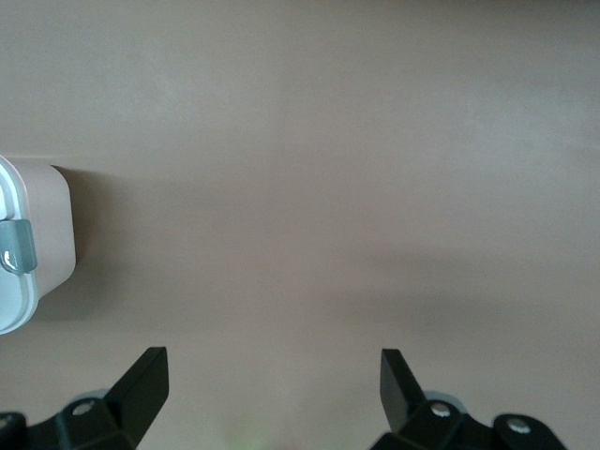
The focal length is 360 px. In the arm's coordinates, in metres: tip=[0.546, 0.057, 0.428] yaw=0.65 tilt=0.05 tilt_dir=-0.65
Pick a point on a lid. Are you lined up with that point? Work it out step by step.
Lid: at (17, 248)
Where the gripper would land: (289, 220)
Offset right in the image ≈ -0.323 m
Offset up in the image ≈ -0.005 m
Image right, in the arm's axes = (cos(yaw), sin(yaw)) = (cos(0.65), sin(0.65)) = (0.796, 0.605)
Image up, in the arm's axes = (-sin(yaw), cos(yaw)) = (-0.605, 0.796)
Move = offset right * image right + offset up * image up = -0.323 * (0.796, 0.605) + (-0.005) * (-0.605, 0.796) = (-0.254, -0.199) m
New position = tip + move = (0.546, 0.057) + (-0.254, -0.199) = (0.292, -0.142) m
Length of the move = sqrt((-0.254)^2 + (-0.199)^2) = 0.323 m
Lined up (within 0.02 m)? 0.323 >= 0.02, so no
